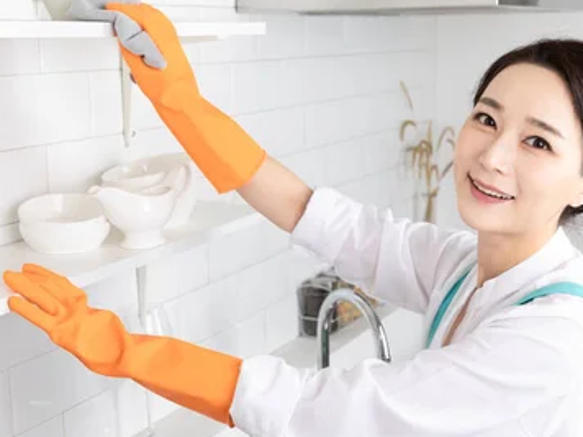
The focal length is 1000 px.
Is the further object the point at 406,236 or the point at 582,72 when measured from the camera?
the point at 406,236

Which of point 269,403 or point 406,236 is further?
point 406,236

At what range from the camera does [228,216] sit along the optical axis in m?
1.60

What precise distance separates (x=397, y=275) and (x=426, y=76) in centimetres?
131

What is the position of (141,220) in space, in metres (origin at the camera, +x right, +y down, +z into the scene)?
(-0.20, 0.00, 1.36)

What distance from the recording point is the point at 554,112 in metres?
1.31

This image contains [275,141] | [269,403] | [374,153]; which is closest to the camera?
[269,403]

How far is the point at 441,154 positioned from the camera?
296 cm

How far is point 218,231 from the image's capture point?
1.51 meters

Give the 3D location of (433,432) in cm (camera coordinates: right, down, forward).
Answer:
(17, 26, 120)

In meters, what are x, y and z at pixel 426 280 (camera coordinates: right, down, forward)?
(0.23, 0.10, 1.68)

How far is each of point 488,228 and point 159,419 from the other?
76 cm

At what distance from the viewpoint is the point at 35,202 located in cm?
140

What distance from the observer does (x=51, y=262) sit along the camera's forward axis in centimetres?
129

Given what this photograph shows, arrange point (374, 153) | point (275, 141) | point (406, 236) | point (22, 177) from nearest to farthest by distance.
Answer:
1. point (22, 177)
2. point (406, 236)
3. point (275, 141)
4. point (374, 153)

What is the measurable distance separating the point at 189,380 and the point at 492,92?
22.5 inches

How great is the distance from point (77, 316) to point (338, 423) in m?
0.34

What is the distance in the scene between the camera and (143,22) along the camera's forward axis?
1.32 m

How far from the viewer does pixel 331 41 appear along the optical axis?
7.42 ft

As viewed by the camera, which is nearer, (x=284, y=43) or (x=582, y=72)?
(x=582, y=72)

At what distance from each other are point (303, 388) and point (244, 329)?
2.66ft

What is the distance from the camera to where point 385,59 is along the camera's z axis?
2568 millimetres

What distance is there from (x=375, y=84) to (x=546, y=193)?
122 centimetres
